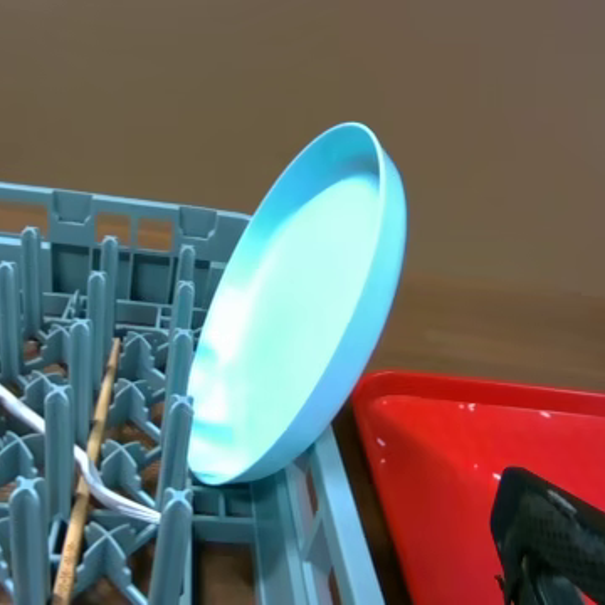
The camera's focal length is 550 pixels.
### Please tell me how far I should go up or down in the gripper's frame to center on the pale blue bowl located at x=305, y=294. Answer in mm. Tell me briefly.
Move 52 mm down.

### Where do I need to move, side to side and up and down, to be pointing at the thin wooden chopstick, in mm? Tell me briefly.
Approximately 71 mm to the left and 131 mm down.

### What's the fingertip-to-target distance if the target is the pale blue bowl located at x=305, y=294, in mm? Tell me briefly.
About 205 mm from the pale blue bowl located at x=305, y=294.

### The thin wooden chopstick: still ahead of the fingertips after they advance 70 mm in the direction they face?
yes

